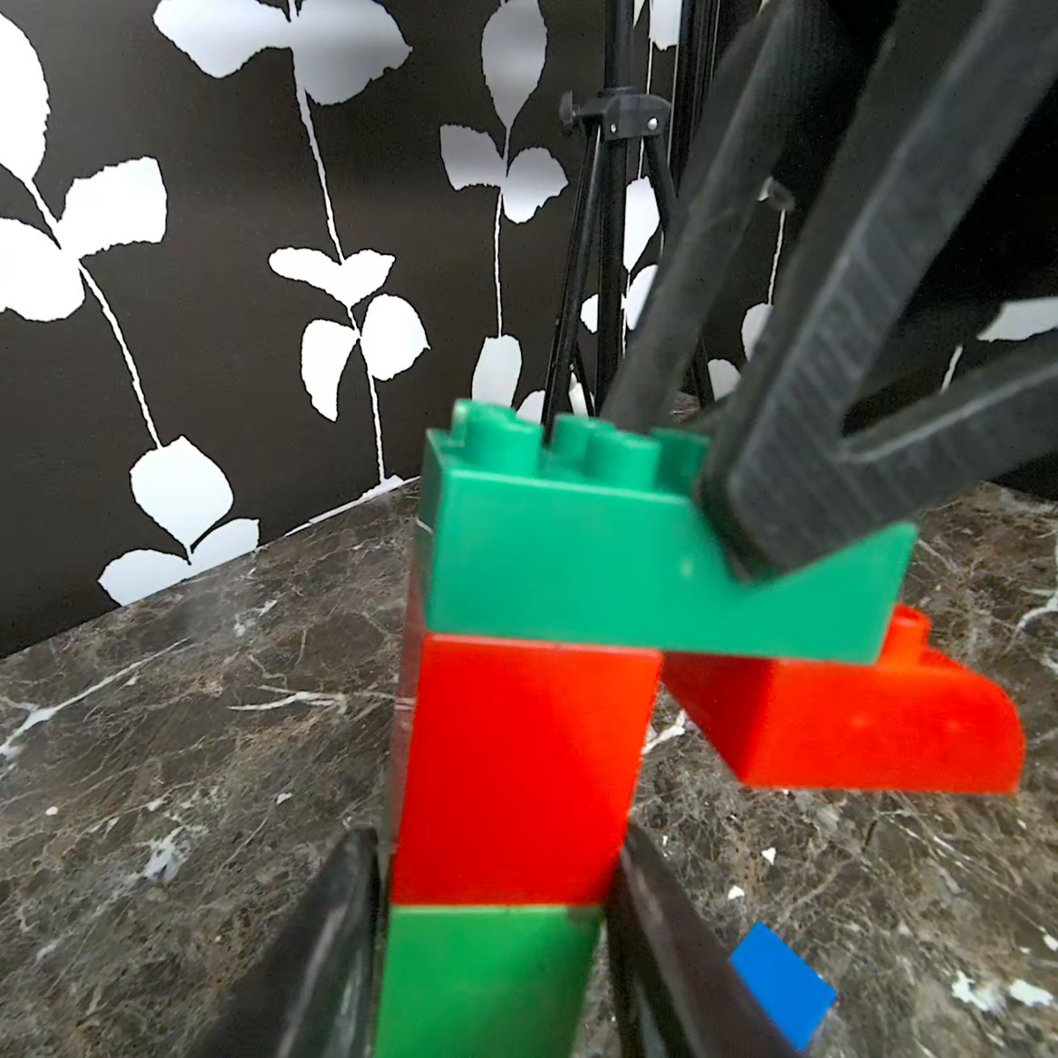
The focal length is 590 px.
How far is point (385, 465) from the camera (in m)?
0.656
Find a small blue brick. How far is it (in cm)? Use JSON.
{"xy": [787, 986], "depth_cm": 22.5}
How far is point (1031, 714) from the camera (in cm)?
35.3
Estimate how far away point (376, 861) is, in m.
0.089
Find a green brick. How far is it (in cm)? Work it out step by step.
Position in the image: (481, 989)
Opposite edges: (382, 982), (585, 982)
Apparent size = 585 - 382 = 203 px
True size ≈ 2.9 cm
Distance from the camera = focal length * true size / apparent size = 590 * 2.9 / 203 = 8.4 cm
